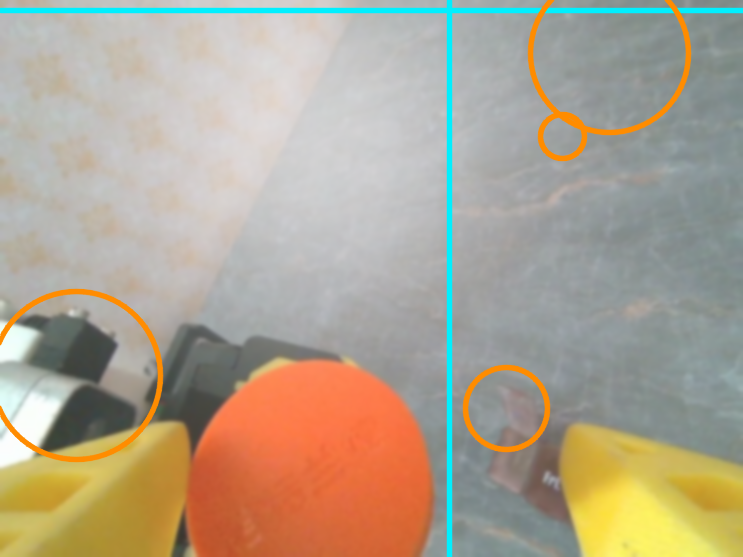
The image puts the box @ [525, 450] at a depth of 0.30 m.
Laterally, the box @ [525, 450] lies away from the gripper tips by 0.10 m to the right.
